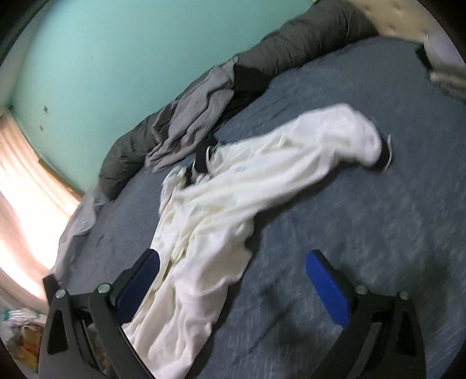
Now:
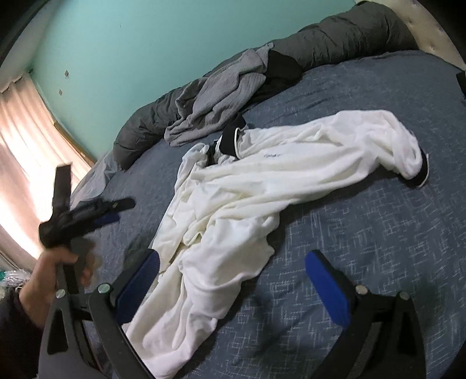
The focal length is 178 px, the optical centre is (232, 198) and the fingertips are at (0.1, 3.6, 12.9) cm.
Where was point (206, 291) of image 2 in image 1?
[196, 298]
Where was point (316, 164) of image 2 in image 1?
[280, 170]
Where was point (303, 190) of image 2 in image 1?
[270, 196]
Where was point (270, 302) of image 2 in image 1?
[255, 301]
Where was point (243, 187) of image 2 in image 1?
[216, 202]
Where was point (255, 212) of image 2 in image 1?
[228, 223]
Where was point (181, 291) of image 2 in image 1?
[176, 304]
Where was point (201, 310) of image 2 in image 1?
[194, 316]
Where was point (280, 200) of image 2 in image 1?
[250, 208]
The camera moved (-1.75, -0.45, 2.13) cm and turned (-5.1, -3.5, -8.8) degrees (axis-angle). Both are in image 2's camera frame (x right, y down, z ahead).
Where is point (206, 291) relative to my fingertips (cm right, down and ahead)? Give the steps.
Match in image 1: (196, 298)
Lens distortion: too large to triangulate
Depth by eye ≈ 14.6 cm
Right of the camera ≈ -2.3 cm
Down from the camera ≈ 8.5 cm
From the fingertips = (right, down, depth) − fingertips = (-2.3, 8.5, 14.6) − (0.1, 3.6, 12.9) = (-2.4, 4.9, 1.7) cm
Between the fingers? no
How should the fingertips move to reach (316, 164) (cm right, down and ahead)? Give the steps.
Match in image 1: (280, 170)
Lens distortion: too large to triangulate
Depth by eye ≈ 18.3 cm
Right of the camera ≈ 9.6 cm
Down from the camera ≈ -3.8 cm
From the fingertips = (right, down, depth) − fingertips = (9.6, -3.8, 18.3) − (0.1, 3.6, 12.9) = (9.5, -7.4, 5.4) cm
Between the fingers? no
